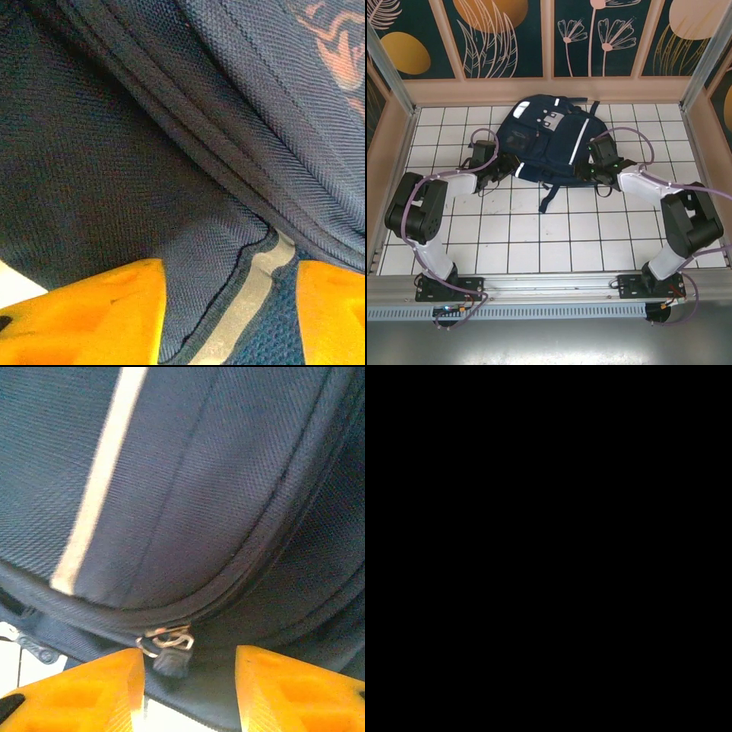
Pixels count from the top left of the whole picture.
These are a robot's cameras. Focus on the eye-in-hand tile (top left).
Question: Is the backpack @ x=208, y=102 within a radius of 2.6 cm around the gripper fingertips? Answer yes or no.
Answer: no

